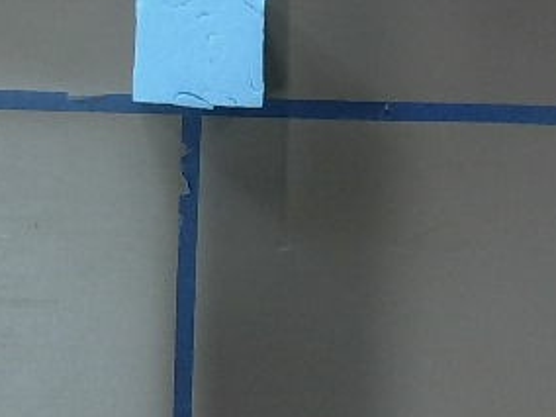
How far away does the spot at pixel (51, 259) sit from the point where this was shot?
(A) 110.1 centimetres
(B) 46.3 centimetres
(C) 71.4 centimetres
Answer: B
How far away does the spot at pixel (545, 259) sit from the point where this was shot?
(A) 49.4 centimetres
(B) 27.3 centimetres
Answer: A
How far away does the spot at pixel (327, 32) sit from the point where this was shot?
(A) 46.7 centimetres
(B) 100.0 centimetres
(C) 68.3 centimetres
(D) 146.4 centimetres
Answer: A
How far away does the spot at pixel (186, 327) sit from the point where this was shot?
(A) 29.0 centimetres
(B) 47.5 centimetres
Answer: B
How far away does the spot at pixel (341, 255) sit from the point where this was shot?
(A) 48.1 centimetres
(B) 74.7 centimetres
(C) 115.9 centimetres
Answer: A
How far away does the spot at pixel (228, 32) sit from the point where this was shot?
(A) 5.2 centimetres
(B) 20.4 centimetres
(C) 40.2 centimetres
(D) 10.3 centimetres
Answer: C
